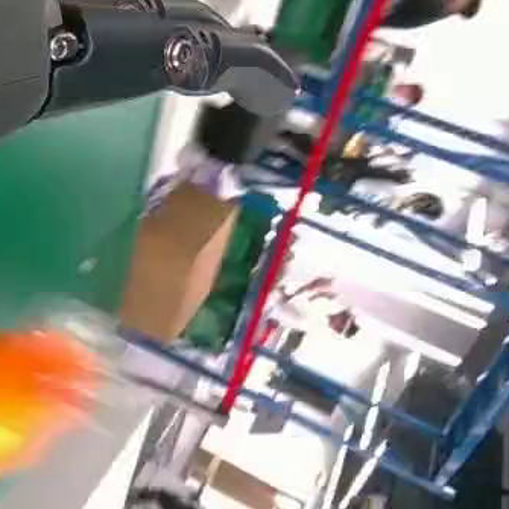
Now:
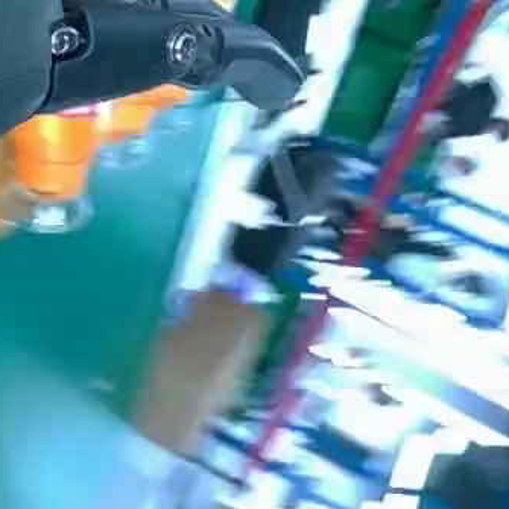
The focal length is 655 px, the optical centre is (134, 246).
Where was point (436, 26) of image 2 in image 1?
out of view
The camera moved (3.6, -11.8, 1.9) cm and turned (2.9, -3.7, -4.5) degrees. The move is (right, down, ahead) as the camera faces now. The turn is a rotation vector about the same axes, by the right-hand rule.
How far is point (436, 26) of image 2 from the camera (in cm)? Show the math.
In image 1: out of view, so can't triangulate
Estimated depth ≈ 218.0 cm
